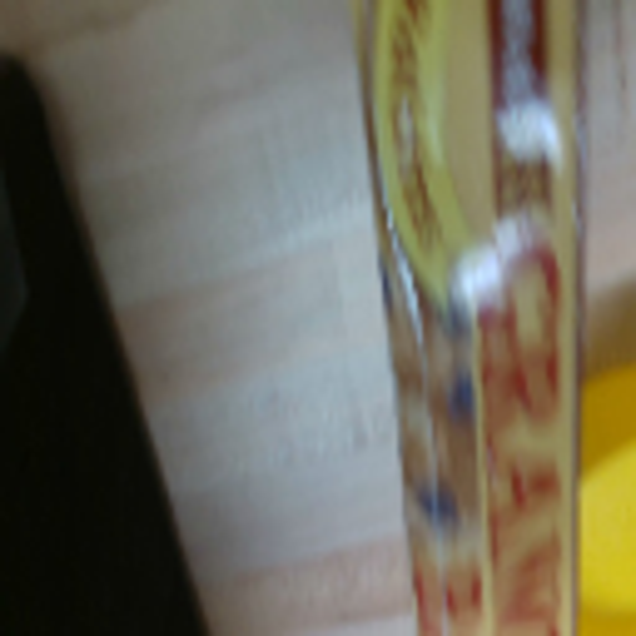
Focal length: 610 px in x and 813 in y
Tell me the distance from the camera to point <618, 245>. Answer: Looking through the camera, point <618, 245> is about 24.7 cm away.
depth of point <514, 509> Answer: The depth at point <514, 509> is 13.7 cm.
What's the distance to point <608, 231> from the camera position? Answer: In this image, the depth of point <608, 231> is roughly 24.5 cm.
